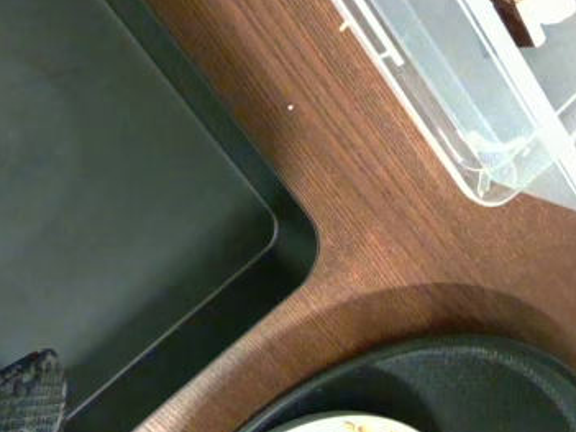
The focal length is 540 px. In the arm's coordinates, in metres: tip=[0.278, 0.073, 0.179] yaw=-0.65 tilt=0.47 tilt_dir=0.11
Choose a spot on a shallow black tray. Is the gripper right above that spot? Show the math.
Shallow black tray: pixel (51, 206)
Spot straight below the gripper: (196, 206)
Error right in the image ≈ -0.067 m
Error up in the image ≈ 0.003 m
Image right, in the arm's axes = (cos(yaw), sin(yaw)) = (cos(-0.65), sin(-0.65)) = (0.796, -0.605)
Image up, in the arm's axes = (-sin(yaw), cos(yaw)) = (0.605, 0.796)
Move = error right × image right + error up × image up = -0.067 × (0.796, -0.605) + 0.003 × (0.605, 0.796) = (-0.052, 0.043) m
Target = tip + move = (0.278, 0.073) + (-0.052, 0.043) = (0.226, 0.116) m
Length of the move = √((-0.052)² + 0.043²) = 0.067 m
Lined up (within 0.02 m)? 0.067 ≥ 0.02, so no
